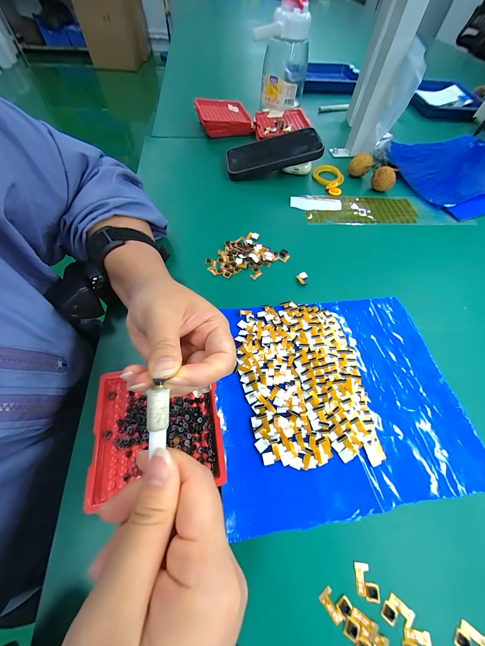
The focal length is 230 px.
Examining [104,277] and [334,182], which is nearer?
[104,277]

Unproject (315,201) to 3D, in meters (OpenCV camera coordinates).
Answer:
(0.118, -0.196, 0.377)

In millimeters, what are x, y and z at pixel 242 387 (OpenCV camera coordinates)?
(0, 61, 220)

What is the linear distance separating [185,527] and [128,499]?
0.132 feet

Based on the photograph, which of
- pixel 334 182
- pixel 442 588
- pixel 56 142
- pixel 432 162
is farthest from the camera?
pixel 432 162

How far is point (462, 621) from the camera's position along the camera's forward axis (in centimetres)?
15.0

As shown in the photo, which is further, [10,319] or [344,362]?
[344,362]

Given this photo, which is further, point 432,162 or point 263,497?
point 432,162

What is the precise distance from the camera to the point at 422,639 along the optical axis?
0.474 feet

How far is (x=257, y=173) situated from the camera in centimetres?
39.3

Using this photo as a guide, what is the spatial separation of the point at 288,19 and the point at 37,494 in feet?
2.622

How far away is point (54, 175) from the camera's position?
21.5 centimetres

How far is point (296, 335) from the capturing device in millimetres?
250

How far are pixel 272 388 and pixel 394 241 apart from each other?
30.6cm

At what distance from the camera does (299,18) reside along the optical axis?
0.426 m

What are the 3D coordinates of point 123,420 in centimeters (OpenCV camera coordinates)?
(-10.0, 8.2, 19.6)

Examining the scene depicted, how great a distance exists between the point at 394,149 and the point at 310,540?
0.613m

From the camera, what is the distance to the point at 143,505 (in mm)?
100

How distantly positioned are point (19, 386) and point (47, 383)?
1.8 centimetres

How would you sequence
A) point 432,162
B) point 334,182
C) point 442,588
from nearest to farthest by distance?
point 442,588, point 334,182, point 432,162

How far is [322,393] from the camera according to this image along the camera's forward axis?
0.220 meters

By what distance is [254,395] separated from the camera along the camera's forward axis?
0.215m

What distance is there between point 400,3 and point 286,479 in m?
0.570
